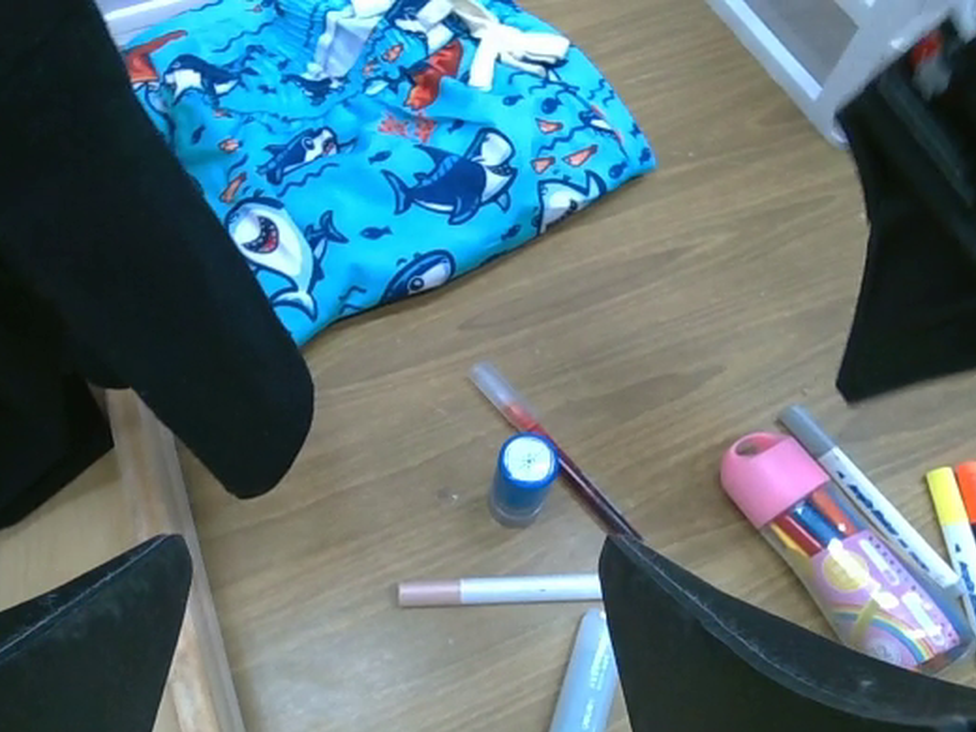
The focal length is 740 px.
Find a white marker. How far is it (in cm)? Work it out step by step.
Position in the image: (800, 423)
Endpoints: (786, 409), (956, 594)
Apparent size = sqrt((956 - 786)^2 + (594 - 409)^2) = 251 px
Physical size ≈ 12.3 cm
Depth = focal length * physical size / apparent size = 740 * 12.3 / 251 = 36.3 cm
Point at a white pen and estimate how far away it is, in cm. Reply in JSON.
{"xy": [496, 590], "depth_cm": 36.4}
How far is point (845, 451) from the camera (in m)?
0.401
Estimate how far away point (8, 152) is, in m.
0.131
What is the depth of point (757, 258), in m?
0.449
